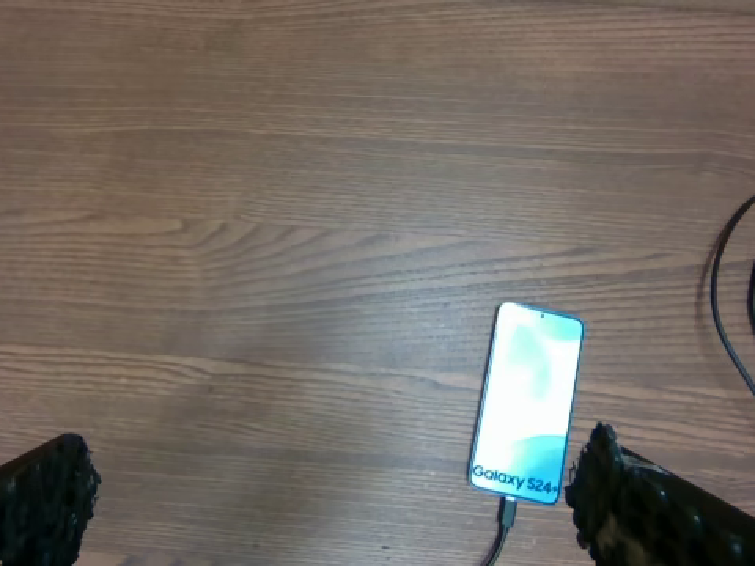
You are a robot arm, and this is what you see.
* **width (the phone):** 7.5 cm
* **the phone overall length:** 15.7 cm
